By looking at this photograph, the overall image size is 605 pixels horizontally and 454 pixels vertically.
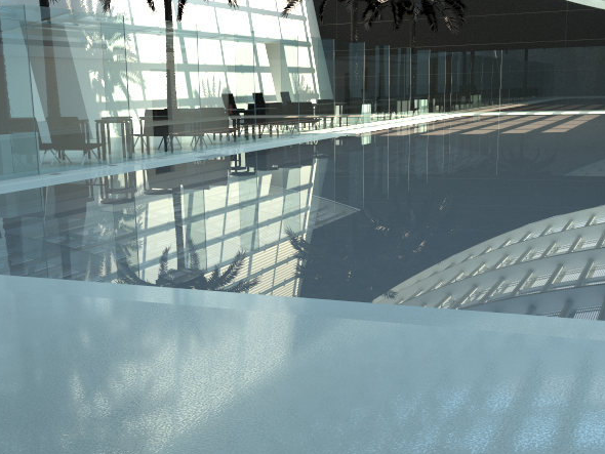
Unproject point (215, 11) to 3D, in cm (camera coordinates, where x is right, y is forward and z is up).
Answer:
(-332, 3501, 811)

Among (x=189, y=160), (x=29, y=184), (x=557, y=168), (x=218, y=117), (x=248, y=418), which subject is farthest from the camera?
(x=218, y=117)

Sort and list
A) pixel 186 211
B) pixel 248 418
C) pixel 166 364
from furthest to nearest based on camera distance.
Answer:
pixel 186 211 > pixel 166 364 > pixel 248 418

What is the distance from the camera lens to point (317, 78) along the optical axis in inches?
1031

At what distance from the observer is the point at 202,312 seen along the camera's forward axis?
206 inches

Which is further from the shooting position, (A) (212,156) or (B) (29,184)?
(A) (212,156)

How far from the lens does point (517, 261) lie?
6857 millimetres

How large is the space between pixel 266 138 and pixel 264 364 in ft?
62.6

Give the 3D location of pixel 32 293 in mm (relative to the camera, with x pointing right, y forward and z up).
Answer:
(-1783, 5811, -437)

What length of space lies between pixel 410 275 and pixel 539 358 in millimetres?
2223

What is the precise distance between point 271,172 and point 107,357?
34.3 feet

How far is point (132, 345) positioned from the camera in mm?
4544

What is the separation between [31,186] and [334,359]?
1001 centimetres

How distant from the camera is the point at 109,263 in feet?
23.1

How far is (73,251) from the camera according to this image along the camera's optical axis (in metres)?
7.64

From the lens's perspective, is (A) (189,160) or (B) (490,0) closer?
(A) (189,160)

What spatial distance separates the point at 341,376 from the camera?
4.00m

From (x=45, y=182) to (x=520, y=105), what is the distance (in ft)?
100

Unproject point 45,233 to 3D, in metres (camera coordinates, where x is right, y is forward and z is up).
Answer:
(-2.52, 8.72, -0.06)

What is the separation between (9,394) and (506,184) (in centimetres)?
932

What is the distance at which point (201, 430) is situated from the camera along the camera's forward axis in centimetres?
336

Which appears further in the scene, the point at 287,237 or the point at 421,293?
the point at 287,237

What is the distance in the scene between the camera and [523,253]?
23.6 feet
